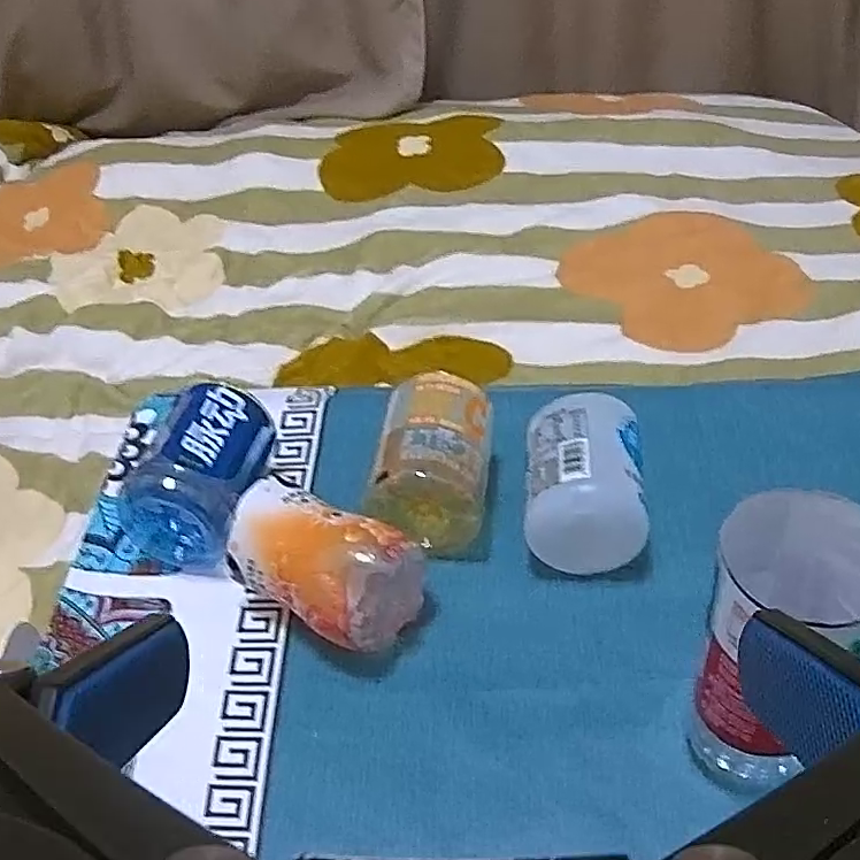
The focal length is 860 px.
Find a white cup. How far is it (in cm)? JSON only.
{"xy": [585, 480], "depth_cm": 38.3}
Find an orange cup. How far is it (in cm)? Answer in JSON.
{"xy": [330, 566], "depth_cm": 35.9}
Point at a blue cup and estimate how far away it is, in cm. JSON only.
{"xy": [193, 476], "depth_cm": 40.0}
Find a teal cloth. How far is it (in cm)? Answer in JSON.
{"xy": [538, 663], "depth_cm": 37.8}
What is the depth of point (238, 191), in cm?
113.9
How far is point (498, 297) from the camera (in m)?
0.923
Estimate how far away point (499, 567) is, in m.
0.420
